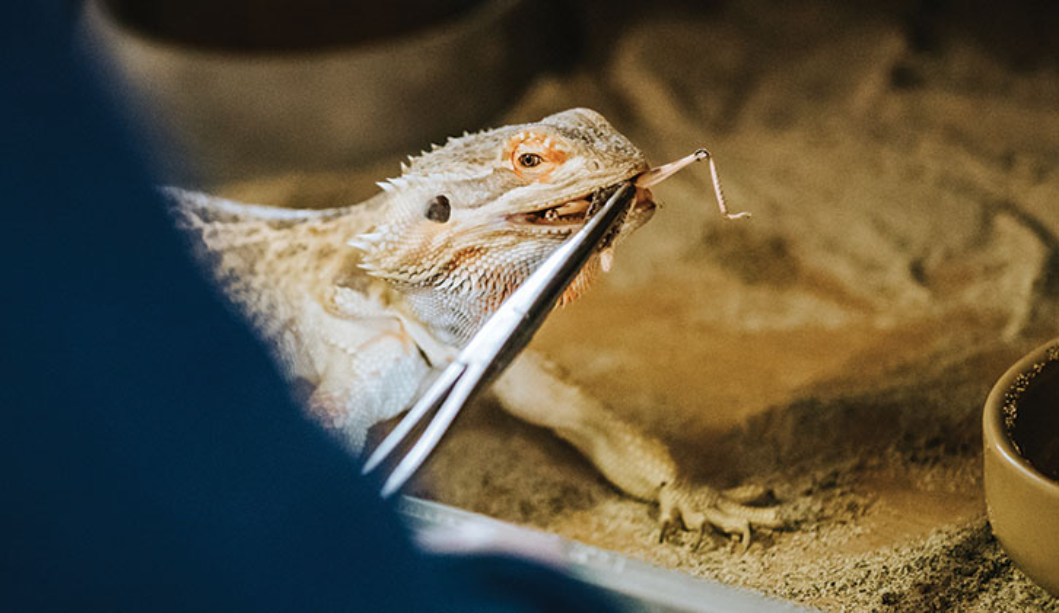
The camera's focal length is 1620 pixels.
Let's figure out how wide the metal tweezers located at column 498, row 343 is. Approx. 0.013 m.
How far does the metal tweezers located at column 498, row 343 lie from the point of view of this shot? Approx. 0.467 m.
